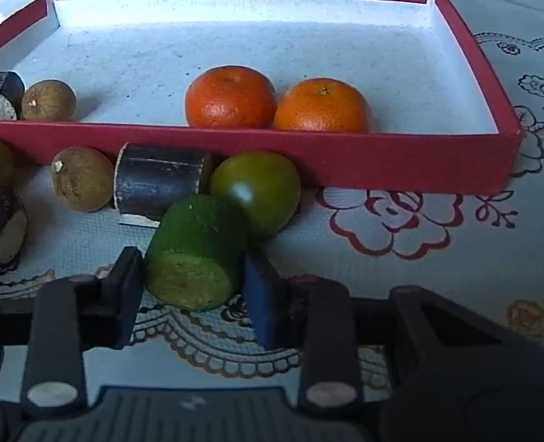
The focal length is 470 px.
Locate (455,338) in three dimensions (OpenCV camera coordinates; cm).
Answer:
(3.4, 2.2, 8.1)

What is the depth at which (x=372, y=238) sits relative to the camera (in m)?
0.187

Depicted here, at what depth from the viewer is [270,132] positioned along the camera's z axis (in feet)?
0.591

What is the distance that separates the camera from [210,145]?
18.5cm

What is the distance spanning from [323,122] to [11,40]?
25.1 cm

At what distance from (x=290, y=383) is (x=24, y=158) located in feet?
0.534

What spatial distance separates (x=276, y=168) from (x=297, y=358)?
69mm

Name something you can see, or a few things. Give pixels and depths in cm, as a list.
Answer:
- brown fruit [48, 100]: 22.1 cm
- red tray [212, 139]: 18.3 cm

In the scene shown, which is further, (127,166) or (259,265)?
(127,166)

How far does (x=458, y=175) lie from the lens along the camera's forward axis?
192mm

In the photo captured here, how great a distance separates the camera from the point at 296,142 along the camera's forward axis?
0.183m

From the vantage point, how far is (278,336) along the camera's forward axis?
10.1 cm

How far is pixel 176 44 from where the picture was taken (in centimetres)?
30.8

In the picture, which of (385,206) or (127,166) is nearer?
(127,166)

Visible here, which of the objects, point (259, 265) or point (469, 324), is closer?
point (469, 324)

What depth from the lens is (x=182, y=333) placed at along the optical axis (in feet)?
0.517

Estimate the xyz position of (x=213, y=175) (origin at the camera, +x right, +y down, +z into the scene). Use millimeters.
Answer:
(-22, -17, 178)
